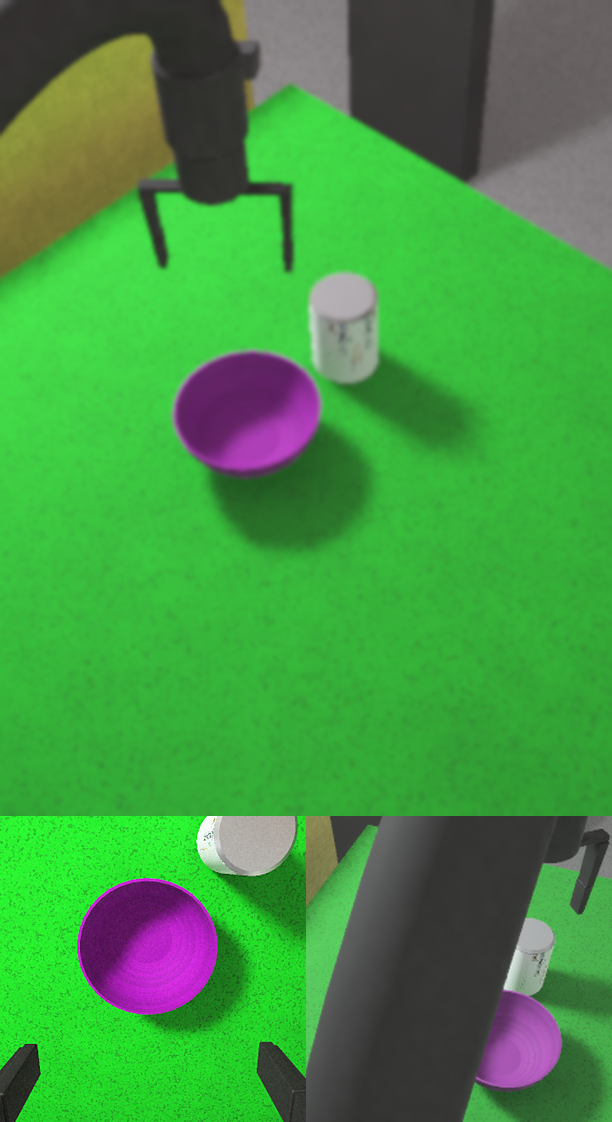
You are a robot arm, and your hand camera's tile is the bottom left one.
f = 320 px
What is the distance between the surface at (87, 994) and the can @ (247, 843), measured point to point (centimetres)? 27.3 centimetres.
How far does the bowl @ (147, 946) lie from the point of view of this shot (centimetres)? 41.7 centimetres.
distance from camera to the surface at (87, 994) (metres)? 0.440 metres.
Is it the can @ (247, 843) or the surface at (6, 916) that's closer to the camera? The can @ (247, 843).
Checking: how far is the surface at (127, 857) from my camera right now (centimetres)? 38.8 centimetres.
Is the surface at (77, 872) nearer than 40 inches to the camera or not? Yes.
